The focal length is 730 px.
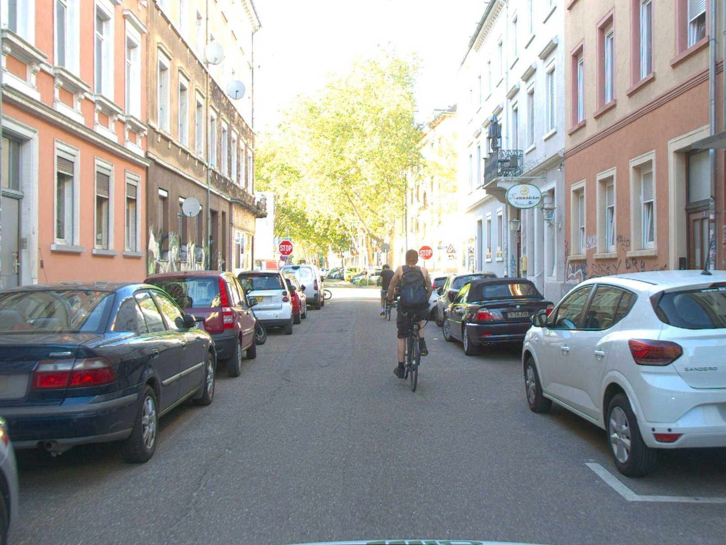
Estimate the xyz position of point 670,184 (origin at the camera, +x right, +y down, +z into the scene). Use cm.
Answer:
(583, -159, 1372)

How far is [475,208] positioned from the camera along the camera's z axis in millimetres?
37238

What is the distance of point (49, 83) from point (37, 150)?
1433 millimetres

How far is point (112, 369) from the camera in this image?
5331mm

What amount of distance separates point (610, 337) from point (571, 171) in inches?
586

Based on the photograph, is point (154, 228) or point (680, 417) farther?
point (154, 228)

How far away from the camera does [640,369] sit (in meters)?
5.49

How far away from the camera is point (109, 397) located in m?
5.19

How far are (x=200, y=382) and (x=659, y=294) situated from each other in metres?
4.79

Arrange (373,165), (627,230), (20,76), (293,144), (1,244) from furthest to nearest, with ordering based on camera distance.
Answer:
(293,144) → (373,165) → (627,230) → (20,76) → (1,244)

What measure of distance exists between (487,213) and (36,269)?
23555mm

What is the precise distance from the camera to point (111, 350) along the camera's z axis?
213 inches

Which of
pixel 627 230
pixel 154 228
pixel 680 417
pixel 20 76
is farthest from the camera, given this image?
pixel 154 228

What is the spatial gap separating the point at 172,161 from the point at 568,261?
41.5 feet

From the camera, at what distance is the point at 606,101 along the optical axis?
17676 millimetres

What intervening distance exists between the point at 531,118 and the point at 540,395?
62.1 feet

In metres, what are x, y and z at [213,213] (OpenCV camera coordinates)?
(-6.34, -2.39, 31.21)

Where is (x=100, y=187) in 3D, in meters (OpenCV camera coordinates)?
(-6.09, -1.88, 17.25)

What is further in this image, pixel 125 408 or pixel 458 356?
pixel 458 356

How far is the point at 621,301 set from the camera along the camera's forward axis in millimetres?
6171

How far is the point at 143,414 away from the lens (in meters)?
5.91

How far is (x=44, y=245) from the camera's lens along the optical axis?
1406 centimetres

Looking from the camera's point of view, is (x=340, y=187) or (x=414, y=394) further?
(x=340, y=187)
